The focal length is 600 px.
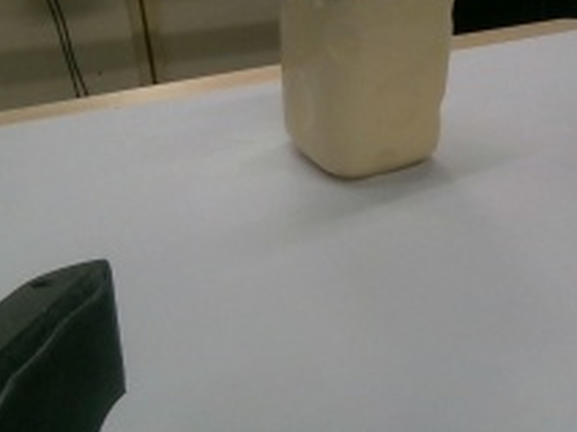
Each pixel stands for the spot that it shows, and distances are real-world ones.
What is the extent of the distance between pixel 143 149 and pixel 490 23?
134.7cm

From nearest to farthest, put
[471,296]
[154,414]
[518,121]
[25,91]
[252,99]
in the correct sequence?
1. [154,414]
2. [471,296]
3. [518,121]
4. [252,99]
5. [25,91]

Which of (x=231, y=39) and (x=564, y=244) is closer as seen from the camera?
(x=564, y=244)

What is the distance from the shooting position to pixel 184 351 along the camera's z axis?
0.787ft

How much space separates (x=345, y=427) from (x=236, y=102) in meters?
0.314

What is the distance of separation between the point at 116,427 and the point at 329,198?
0.176 m

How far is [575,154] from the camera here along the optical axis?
1.238 feet

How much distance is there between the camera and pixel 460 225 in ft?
1.020

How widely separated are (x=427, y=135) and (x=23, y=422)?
31.9 centimetres

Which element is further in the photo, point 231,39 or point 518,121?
point 231,39

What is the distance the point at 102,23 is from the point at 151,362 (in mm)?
1368

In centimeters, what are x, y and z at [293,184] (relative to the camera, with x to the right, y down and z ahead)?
(0.4, -1.8, 35.5)

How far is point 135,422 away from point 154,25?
1.449m

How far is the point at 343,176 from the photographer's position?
34.9cm

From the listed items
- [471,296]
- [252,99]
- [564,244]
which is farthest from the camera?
[252,99]

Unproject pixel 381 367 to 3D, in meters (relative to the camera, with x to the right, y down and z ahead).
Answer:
(0.037, 0.059, 0.228)

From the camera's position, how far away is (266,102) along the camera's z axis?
465mm

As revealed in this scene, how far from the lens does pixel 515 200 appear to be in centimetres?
33.1

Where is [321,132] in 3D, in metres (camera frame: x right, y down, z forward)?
(0.020, -0.047, 0.342)

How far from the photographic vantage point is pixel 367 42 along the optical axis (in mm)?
307

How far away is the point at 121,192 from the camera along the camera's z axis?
0.353 meters

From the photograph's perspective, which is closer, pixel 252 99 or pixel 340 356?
pixel 340 356

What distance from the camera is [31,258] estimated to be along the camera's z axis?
0.300 metres
